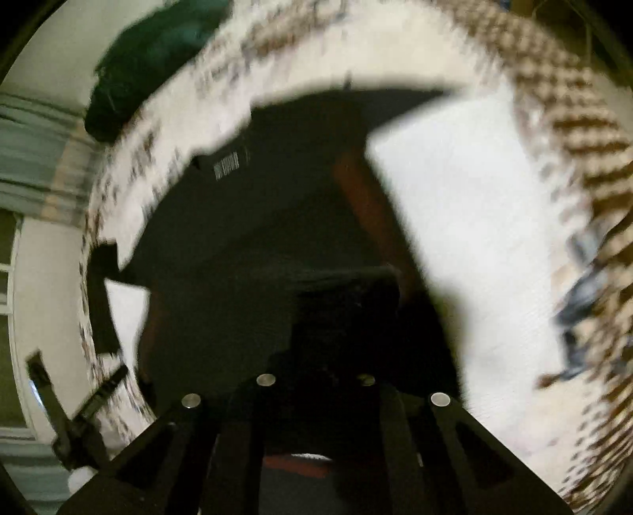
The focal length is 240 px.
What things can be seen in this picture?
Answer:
There is a black shirt, a white cloth-like sheet, a patterned cover, a dark green bundle, curtains, a window and parts of a black gripper.
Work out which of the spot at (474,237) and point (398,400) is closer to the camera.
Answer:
point (398,400)
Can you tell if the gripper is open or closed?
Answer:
It's hard to tell, because the dark gripper blends into the black fabric in front of it.
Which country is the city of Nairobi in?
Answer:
Nairobi is in Kenya.
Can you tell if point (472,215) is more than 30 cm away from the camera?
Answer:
no
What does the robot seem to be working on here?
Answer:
Handling or folding a shirt
